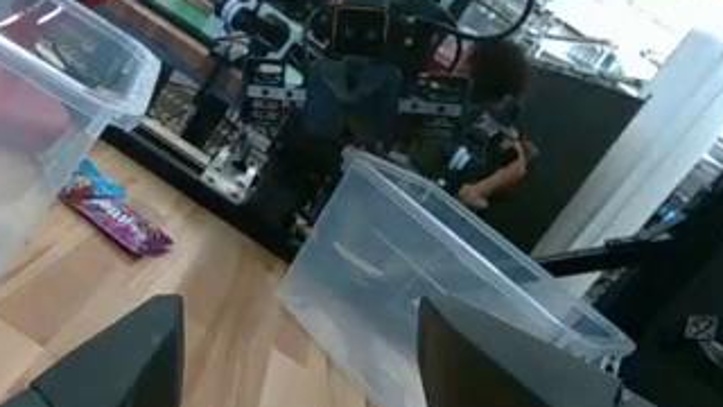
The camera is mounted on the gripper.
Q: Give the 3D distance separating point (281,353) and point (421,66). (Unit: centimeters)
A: My estimate is 27.6 centimeters.
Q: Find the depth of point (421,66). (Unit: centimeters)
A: Depth: 65.4 centimeters.
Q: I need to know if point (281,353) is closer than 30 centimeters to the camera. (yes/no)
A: No
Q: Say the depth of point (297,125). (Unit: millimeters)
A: Estimated at 748 millimeters.
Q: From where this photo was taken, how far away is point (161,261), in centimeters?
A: Around 57.3 centimeters.
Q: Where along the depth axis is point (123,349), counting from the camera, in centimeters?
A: 8.0 centimeters.
